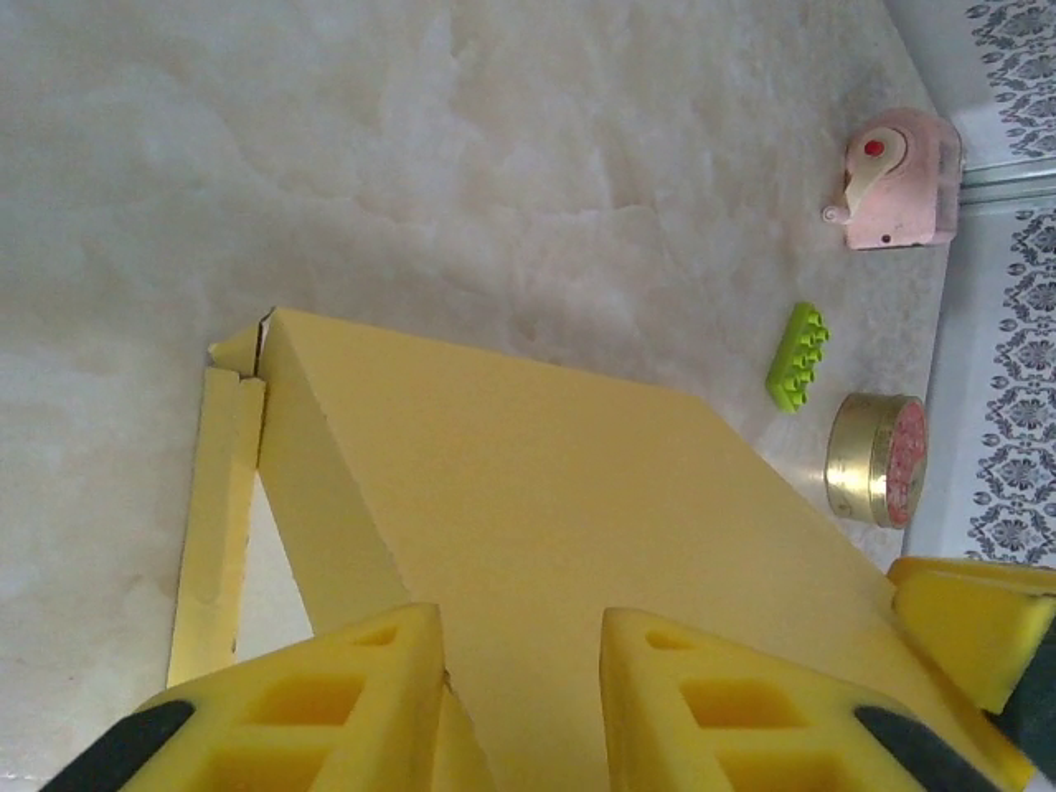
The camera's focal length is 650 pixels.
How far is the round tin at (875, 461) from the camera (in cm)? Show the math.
Actual size ~ 9.2 cm
Edges: (867, 521), (885, 394)
Apparent size = sqrt((885 - 867)**2 + (521 - 394)**2) = 128 px
Depth = focal length * actual size / apparent size = 650 * 9.2 / 128 = 46.7 cm
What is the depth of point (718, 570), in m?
0.171
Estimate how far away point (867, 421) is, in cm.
45.4
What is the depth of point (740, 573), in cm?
17.6
